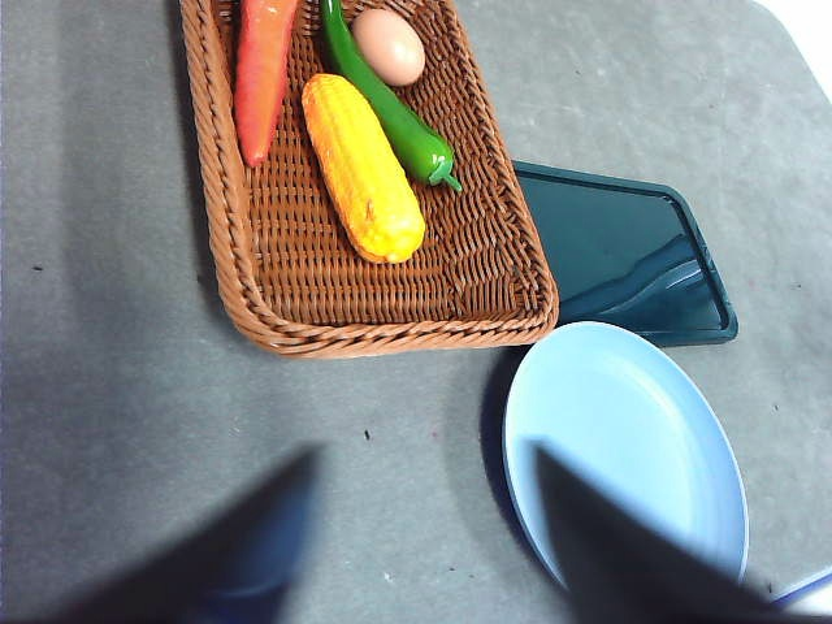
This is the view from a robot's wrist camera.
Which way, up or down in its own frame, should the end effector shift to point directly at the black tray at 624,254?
Down.
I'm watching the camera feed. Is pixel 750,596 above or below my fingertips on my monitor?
Below.
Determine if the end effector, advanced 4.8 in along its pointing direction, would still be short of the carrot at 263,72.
Yes.
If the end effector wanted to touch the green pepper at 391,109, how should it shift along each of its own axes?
0.9 in left, then 2.4 in up, then 12.2 in forward.
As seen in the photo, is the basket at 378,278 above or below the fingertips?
Above.
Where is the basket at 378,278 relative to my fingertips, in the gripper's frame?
1.2 in left, then 1.5 in down, then 9.6 in forward.
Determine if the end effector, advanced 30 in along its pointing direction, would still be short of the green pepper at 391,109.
No.
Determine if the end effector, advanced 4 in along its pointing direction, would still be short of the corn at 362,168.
Yes.
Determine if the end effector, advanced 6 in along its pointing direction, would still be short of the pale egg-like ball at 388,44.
Yes.
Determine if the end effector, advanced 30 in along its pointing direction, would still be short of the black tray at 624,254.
No.
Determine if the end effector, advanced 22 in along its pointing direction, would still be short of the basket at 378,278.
No.
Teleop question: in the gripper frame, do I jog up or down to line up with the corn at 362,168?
Up.
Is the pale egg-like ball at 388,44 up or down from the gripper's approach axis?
Up.
